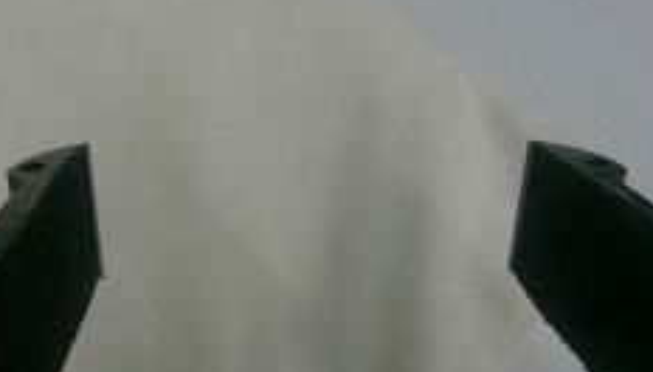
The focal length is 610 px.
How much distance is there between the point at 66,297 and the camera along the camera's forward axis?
0.084m

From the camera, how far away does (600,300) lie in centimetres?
9.1

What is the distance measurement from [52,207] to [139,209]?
0.282 ft

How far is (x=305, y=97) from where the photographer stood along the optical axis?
0.198 m

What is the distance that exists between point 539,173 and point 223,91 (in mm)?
112

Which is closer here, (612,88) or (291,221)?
(291,221)

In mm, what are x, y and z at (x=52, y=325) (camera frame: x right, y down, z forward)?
(-37, 19, 79)

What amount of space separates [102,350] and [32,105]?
0.077 meters

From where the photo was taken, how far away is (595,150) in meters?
0.218

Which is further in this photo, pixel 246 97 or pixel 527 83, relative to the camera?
pixel 527 83

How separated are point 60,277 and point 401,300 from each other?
11.1cm

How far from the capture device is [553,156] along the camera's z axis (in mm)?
100

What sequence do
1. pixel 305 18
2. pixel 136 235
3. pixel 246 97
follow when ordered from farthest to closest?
pixel 305 18
pixel 246 97
pixel 136 235

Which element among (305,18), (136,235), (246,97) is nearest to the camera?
(136,235)

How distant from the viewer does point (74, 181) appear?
9.3 centimetres

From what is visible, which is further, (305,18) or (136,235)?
(305,18)

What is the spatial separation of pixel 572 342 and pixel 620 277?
1.5 centimetres

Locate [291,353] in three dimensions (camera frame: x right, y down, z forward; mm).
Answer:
(-10, 44, 162)

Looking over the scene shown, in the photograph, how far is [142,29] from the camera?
195 millimetres

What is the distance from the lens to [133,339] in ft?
0.499

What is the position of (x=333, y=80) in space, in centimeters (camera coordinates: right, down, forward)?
(0.2, -3.5, 20.4)

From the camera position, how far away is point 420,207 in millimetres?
192

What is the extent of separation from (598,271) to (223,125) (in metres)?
0.120
